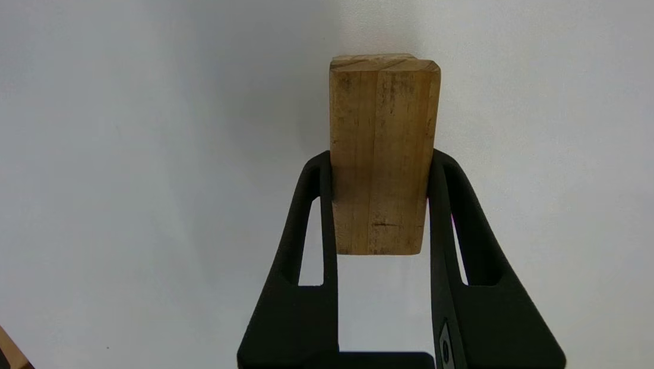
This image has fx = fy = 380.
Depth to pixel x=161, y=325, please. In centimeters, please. About 20.6 centimeters
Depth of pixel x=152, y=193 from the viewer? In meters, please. About 0.177 meters
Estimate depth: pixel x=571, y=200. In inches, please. About 7.5 inches
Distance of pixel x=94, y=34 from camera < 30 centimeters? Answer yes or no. Yes
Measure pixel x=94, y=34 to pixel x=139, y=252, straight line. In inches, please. About 3.9 inches
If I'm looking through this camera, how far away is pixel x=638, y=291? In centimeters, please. About 21.7 centimeters
